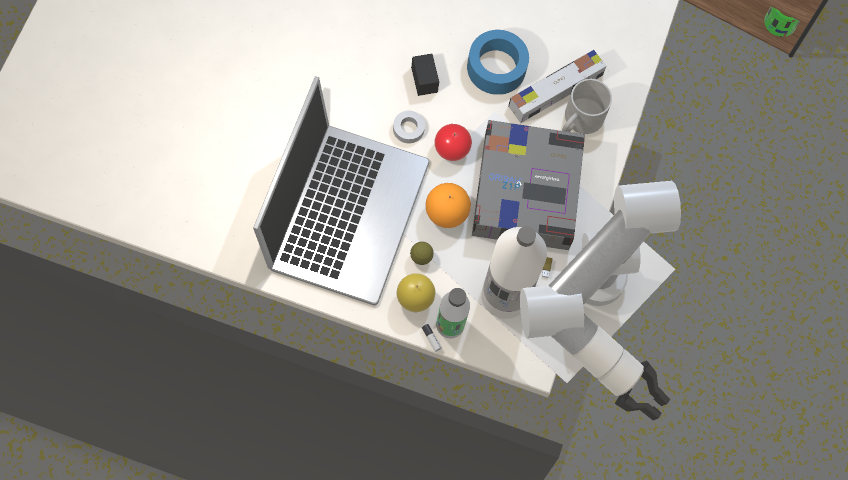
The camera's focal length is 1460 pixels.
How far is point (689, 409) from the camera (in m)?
3.397
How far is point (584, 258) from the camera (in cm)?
224.2
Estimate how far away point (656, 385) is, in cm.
229.0
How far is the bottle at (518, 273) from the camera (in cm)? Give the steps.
Real size ≈ 8.4 cm
Edge pixels: (490, 264), (537, 279)
Size in pixels = √((537 - 490)² + (279 - 264)²) = 49 px
Distance = focal length × real size / size in pixels = 1460 × 8.4 / 49 = 250.3 cm
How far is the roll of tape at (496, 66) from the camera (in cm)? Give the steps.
Real size ≈ 12.4 cm
Edge pixels: (489, 93), (506, 31)
Size in pixels = √((506 - 489)² + (93 - 31)²) = 64 px
Distance = focal length × real size / size in pixels = 1460 × 12.4 / 64 = 282.9 cm
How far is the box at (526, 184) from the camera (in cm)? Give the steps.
Real size ≈ 18.3 cm
Edge pixels: (479, 178), (578, 192)
Size in pixels = √((578 - 479)² + (192 - 178)²) = 100 px
Distance = focal length × real size / size in pixels = 1460 × 18.3 / 100 = 267.2 cm
